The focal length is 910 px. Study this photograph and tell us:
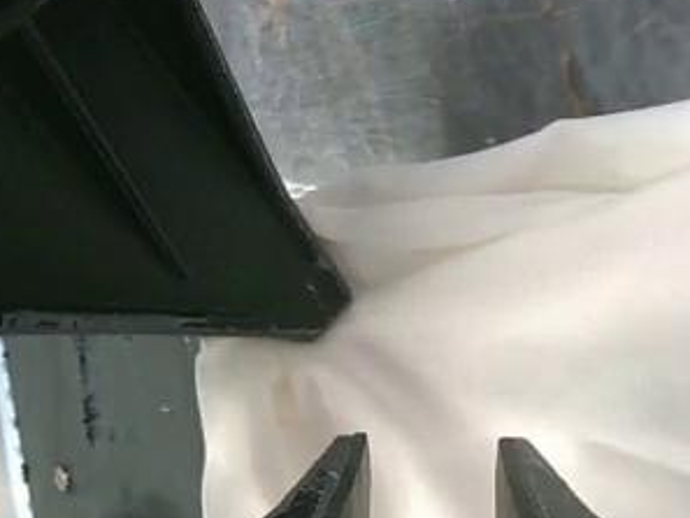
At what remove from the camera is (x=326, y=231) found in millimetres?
187

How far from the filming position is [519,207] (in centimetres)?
16.3

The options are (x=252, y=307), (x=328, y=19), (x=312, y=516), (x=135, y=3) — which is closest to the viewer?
(x=312, y=516)

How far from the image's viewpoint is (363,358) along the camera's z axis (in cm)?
18.4

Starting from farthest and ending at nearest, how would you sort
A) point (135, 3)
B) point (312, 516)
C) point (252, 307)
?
point (252, 307) > point (135, 3) > point (312, 516)

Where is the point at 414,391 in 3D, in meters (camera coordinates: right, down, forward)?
(0.014, 0.027, 0.180)

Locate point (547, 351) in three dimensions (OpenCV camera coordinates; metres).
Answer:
(0.037, 0.017, 0.162)

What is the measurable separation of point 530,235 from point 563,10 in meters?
0.04

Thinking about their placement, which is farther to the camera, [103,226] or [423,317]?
[423,317]

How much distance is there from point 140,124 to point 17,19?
3.0 centimetres

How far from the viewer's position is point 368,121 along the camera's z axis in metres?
0.20

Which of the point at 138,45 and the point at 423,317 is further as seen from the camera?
the point at 423,317

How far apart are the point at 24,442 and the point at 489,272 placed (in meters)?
0.23

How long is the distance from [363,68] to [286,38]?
0.02 metres

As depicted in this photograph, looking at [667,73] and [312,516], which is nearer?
[312,516]

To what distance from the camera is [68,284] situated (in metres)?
0.14

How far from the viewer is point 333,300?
0.18 metres

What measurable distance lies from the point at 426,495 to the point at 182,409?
0.10 m

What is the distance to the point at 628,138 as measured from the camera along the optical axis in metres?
0.15

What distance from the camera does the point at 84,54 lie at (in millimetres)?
139

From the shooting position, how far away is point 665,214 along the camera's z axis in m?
0.14

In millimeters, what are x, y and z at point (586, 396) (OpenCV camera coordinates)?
(44, 25, 159)

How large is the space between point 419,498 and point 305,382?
0.03 meters
